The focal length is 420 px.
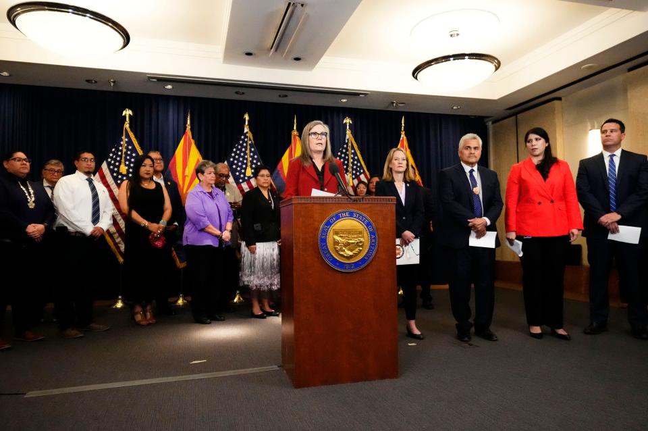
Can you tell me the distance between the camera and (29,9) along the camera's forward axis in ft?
12.3

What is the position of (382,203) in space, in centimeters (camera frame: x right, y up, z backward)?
(32, 7, -229)

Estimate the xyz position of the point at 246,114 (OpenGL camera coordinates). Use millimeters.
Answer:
(-1220, 1579, -6496)

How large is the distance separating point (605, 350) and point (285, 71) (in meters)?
4.84

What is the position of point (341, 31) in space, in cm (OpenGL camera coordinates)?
(21, 230, -518)

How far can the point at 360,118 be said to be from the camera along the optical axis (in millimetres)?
7137

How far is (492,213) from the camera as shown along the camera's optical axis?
3.25 m

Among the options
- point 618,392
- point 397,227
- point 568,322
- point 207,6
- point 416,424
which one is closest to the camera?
point 416,424

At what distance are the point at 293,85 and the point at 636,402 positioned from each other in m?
5.12

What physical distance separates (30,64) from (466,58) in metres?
5.19

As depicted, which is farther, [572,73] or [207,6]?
[572,73]

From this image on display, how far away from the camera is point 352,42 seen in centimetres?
549

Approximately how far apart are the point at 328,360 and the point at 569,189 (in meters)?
2.46

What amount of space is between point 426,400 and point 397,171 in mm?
1794

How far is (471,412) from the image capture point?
186 centimetres

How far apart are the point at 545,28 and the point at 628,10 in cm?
86

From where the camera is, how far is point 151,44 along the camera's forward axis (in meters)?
5.33

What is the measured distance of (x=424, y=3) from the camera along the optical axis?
4590mm

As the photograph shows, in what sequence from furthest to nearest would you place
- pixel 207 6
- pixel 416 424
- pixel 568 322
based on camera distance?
pixel 207 6
pixel 568 322
pixel 416 424

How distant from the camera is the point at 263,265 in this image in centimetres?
432

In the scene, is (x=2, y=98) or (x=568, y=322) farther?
(x=2, y=98)

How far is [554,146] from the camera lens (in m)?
6.43

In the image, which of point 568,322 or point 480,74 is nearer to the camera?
point 568,322
